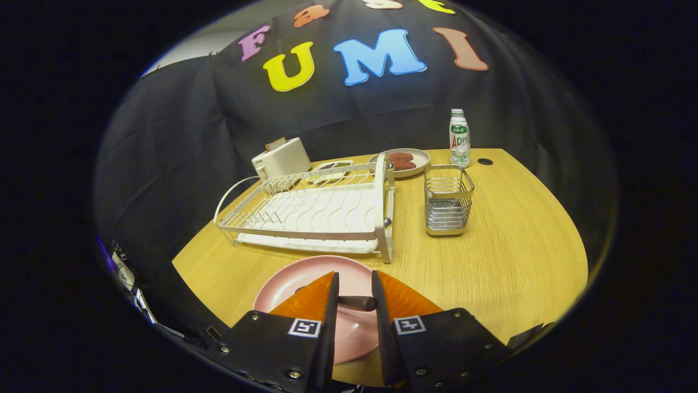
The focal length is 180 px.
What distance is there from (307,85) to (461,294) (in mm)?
901

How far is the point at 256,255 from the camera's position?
325 mm

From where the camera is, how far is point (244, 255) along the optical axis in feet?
1.10

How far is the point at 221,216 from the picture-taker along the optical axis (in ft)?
1.87

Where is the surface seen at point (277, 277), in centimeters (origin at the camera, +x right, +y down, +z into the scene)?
(-11.4, 12.4, 22.5)

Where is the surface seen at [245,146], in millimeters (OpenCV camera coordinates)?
(-628, -376, 839)

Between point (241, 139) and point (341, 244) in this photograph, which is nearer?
point (341, 244)

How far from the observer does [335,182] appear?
51.7 cm

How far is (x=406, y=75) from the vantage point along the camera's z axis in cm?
45.6

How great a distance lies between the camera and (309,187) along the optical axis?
21.46 inches

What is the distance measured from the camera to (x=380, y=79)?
505 mm

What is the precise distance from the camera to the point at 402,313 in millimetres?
77

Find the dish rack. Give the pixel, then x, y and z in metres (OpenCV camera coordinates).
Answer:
[316,213], at (-0.087, 0.025, 0.399)

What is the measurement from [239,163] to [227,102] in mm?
456

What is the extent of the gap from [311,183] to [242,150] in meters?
0.65

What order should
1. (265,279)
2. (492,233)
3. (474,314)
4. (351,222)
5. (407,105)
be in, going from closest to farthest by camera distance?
1. (474,314)
2. (492,233)
3. (265,279)
4. (351,222)
5. (407,105)

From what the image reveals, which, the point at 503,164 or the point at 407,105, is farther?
the point at 407,105

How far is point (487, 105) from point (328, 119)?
2.163ft

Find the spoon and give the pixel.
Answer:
(357,302)
